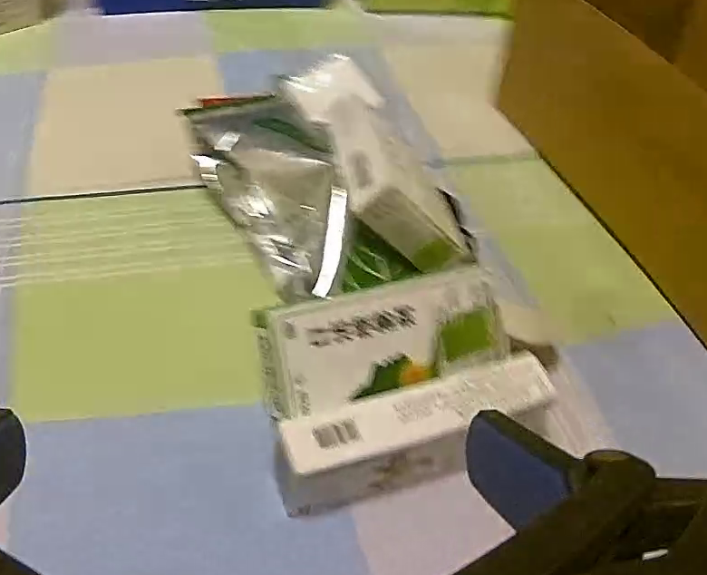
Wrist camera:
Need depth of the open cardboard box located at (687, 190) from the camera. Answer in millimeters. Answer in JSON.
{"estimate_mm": 368}
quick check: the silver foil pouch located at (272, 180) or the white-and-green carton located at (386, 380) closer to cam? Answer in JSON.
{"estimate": "white-and-green carton"}
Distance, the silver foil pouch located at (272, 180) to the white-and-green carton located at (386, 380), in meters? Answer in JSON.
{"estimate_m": 0.146}
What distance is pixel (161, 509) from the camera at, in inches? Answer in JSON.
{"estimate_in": 10.6}
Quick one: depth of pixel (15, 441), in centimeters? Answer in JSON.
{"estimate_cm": 11.7}
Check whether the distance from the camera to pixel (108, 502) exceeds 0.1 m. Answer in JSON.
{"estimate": true}
